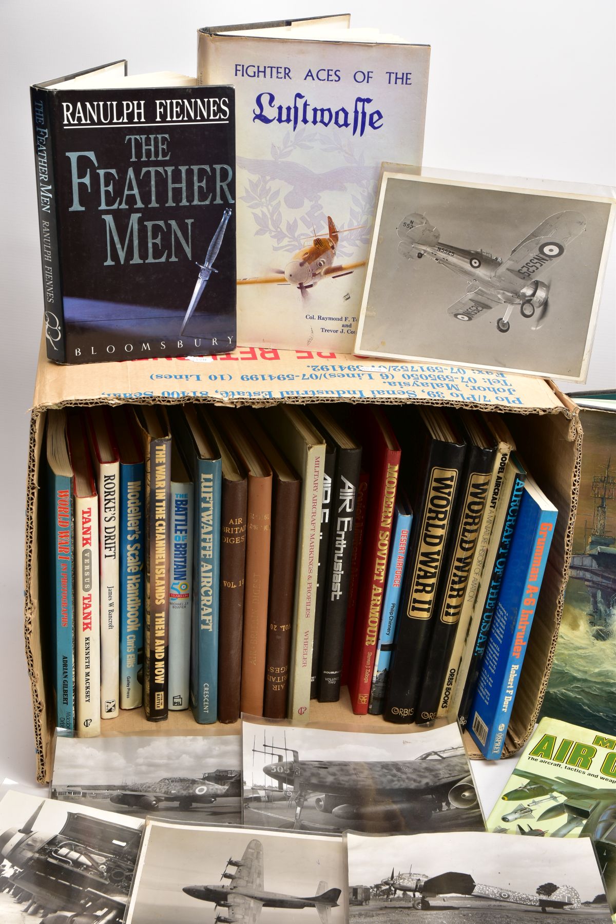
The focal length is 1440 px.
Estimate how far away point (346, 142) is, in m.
1.232
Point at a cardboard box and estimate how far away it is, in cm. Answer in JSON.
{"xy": [302, 386], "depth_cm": 119.5}
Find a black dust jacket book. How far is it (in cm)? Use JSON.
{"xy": [136, 216], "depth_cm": 118.0}
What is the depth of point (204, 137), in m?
1.185
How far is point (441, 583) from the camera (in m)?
1.286
